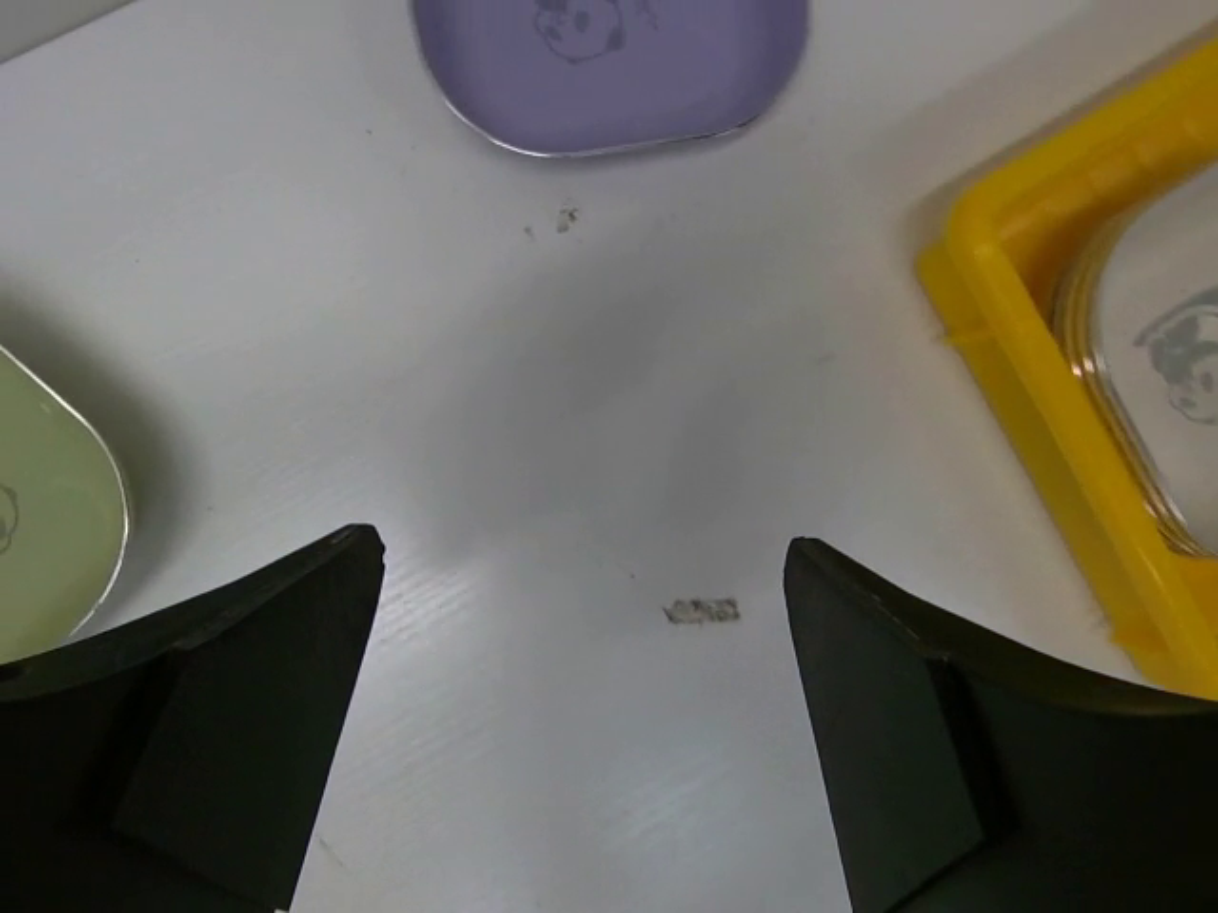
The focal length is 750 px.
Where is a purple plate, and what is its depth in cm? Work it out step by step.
Location: (556, 77)
Edges: (436, 77), (790, 77)
Size in the image = 790 - 436 = 354 px
Real size ≈ 14.0 cm
Distance = focal length · real size / size in the image = 750 · 14.0 / 354 = 29.7 cm
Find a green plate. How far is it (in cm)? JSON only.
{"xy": [65, 518], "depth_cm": 27.2}
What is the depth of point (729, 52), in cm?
29.7
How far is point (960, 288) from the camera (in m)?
0.286
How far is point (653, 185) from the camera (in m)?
0.298
